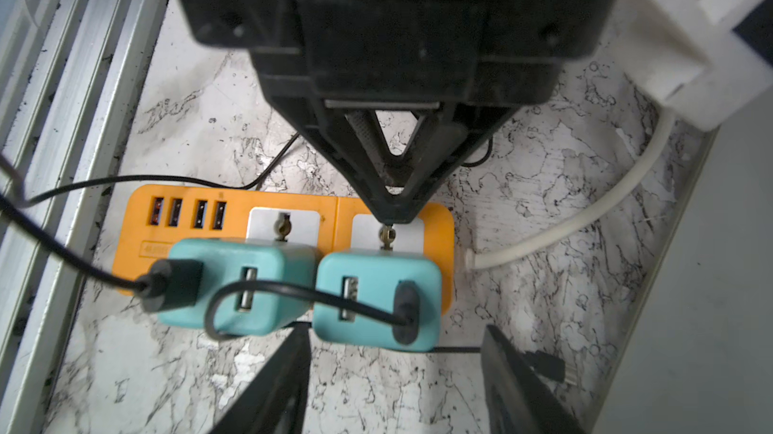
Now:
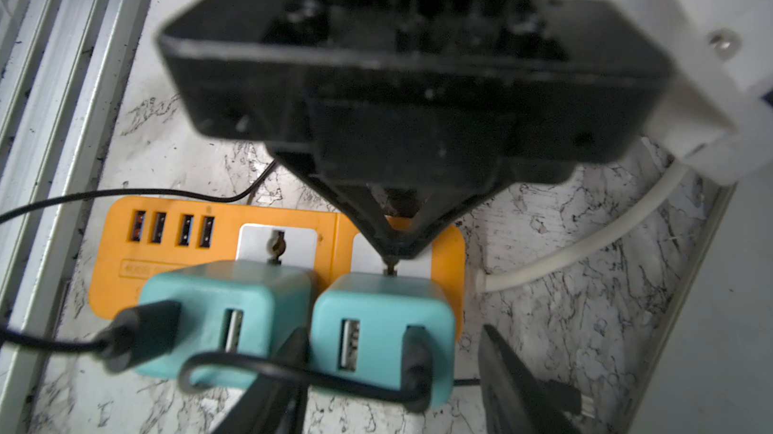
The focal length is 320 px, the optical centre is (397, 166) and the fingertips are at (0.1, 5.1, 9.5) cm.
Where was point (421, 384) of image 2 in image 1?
[410, 316]
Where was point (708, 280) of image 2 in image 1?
[678, 255]
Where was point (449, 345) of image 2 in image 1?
[437, 298]
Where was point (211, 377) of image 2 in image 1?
[230, 325]
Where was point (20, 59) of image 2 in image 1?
[45, 66]
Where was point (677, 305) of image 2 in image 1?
[651, 278]
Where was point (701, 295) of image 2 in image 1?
[673, 267]
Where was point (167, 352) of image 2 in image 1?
[191, 303]
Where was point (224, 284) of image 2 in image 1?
[239, 246]
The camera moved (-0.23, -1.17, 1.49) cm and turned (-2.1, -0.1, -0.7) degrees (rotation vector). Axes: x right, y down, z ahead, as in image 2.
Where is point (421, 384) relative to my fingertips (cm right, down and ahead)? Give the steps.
Match in image 1: (410, 316)
Lens distortion: small
Corrected for the turn = (410, 316) rotated by (2.1, 0.1, 0.7) degrees = (409, 302)
Disparity in y = 302 - 384 = -82 px
Pixels from centre = 302 - 166 = 136 px
Depth = (focal length * move down - pixels from centre * move ahead) / disparity = (320 * (-1.17) - 136 * 1.49) / (-82) = (-374.4 - 202.64) / (-82) = -577.04 / (-82) = 7.0 cm
Right of the camera ≈ 0.5 cm
Down from the camera ≈ 4.5 cm
From the fingertips = (right, down, depth) - fingertips = (0.5, 4.5, 7.0) - (0.1, 5.1, 9.5) = (0.4, -0.6, -2.5) cm
Between the fingers? maybe
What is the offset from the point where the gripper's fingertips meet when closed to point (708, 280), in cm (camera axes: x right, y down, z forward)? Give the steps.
Match in image 1: (678, 255)
Lens distortion: small
Corrected for the turn = (678, 255) rotated by (2.1, 0.1, 0.7) degrees = (675, 246)
Disparity in y = 246 - 280 = -34 px
Pixels from centre = 246 - 166 = 80 px
Depth = (focal length * move down - pixels from centre * move ahead) / disparity = (320 * (-1.17) - 80 * 1.49) / (-34) = (-374.4 - 119.2) / (-34) = -493.6 / (-34) = 14.5 cm
Right of the camera ≈ 14.1 cm
Down from the camera ≈ 4.9 cm
From the fingertips = (right, down, depth) - fingertips = (14.1, 4.9, 14.5) - (0.1, 5.1, 9.5) = (14.0, -0.2, 5.0) cm
Between the fingers? no
